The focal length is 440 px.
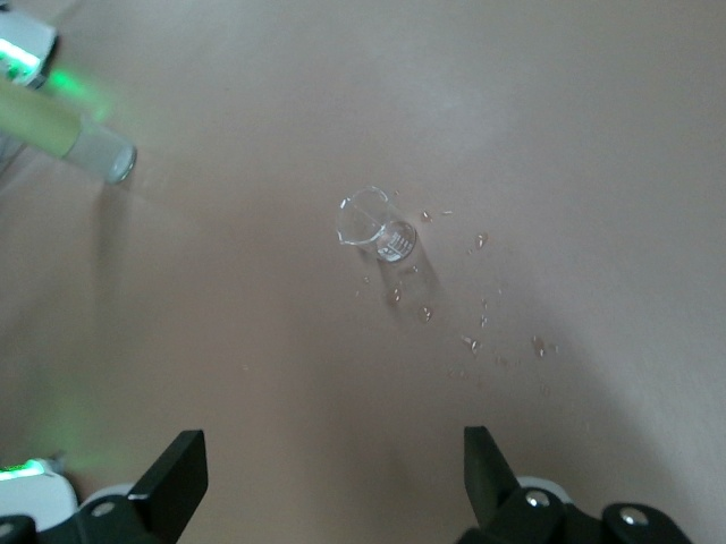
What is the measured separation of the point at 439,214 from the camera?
38.7cm

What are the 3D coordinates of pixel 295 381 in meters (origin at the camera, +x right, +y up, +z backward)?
(-0.066, -0.102, -0.414)

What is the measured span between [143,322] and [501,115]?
481 millimetres

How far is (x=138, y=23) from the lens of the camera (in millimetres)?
828

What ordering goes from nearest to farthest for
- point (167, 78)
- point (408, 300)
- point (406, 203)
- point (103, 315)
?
point (408, 300)
point (406, 203)
point (103, 315)
point (167, 78)

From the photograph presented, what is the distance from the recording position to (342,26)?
526 millimetres

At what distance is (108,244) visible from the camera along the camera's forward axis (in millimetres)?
650

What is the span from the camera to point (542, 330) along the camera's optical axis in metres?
0.319

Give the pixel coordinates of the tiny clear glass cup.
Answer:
(374, 223)

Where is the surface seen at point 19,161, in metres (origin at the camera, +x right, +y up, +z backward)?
(-0.738, 0.240, -0.929)

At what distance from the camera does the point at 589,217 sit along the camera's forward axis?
32.5 centimetres

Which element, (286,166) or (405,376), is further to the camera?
(286,166)

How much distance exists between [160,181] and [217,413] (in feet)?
1.171

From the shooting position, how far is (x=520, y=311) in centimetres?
33.1

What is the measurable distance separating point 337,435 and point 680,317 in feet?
0.887

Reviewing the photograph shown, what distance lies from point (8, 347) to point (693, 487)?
905 millimetres

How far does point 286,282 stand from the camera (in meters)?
0.454

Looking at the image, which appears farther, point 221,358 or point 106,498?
point 221,358
